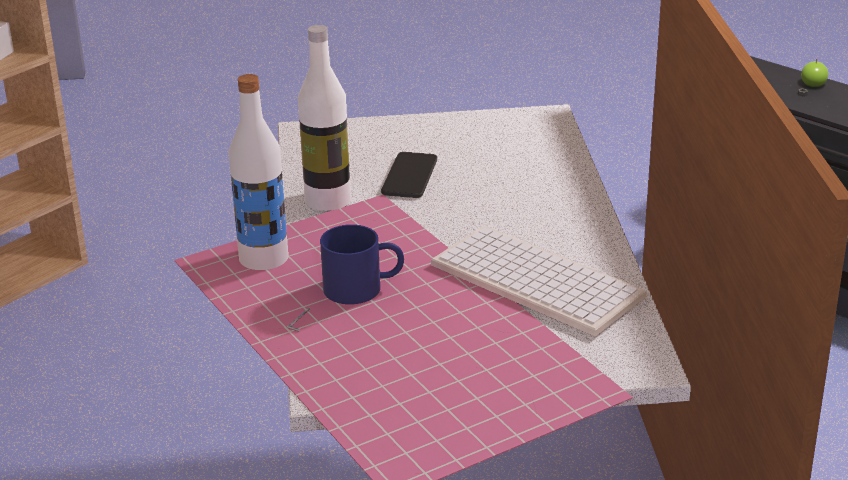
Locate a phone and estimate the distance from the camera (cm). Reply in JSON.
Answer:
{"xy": [409, 174], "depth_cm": 245.6}

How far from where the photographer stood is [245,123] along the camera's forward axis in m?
2.120

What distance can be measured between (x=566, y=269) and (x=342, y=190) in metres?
0.412

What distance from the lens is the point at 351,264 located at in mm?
2101

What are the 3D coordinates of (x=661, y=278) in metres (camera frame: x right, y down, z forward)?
(0.448, 0.073, 2.761)

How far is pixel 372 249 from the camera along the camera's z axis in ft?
6.918

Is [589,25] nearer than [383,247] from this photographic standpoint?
No

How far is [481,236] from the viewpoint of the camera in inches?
89.05

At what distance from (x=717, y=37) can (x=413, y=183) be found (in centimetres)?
54.4

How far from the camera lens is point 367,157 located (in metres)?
2.533

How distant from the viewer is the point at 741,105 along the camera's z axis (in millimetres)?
2188

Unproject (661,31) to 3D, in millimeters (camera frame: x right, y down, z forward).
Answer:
(427, -375, 2633)

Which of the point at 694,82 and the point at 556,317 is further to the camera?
the point at 694,82

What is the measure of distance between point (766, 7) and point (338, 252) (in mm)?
3085

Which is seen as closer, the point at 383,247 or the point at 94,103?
the point at 383,247

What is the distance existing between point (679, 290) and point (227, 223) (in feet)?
4.783

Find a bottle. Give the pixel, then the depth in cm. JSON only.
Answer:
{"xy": [323, 130], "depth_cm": 229.8}

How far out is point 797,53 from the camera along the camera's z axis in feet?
14.947

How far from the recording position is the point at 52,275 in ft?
11.471
